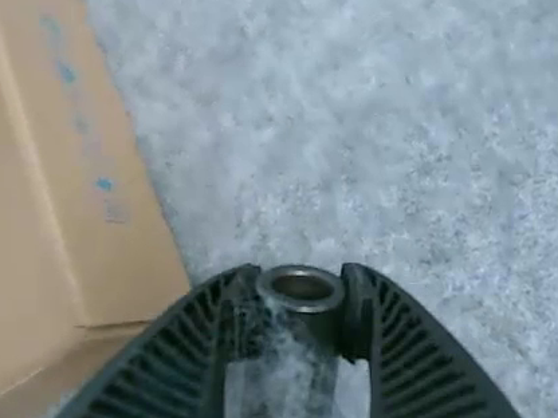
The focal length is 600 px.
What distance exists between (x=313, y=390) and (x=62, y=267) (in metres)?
0.081

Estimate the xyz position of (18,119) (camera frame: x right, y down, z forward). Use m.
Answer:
(-0.075, -0.026, 0.181)

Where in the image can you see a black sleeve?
(287, 382)

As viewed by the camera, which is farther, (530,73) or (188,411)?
(530,73)

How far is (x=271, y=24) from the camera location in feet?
0.684

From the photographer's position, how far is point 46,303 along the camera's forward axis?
0.238 m

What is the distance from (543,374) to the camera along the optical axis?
0.160m

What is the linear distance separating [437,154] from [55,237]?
0.110m

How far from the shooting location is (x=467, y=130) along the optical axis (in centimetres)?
17.5

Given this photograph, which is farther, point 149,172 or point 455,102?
point 149,172

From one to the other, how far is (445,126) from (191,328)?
10.7cm

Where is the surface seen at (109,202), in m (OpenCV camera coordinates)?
(-0.052, -0.002, 0.194)

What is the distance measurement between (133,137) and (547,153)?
0.143m

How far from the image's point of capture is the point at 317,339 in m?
0.117

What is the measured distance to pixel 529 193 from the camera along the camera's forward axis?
165mm

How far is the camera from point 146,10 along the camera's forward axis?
0.770ft

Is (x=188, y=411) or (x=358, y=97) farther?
(x=358, y=97)

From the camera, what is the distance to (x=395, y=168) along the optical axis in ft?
0.602
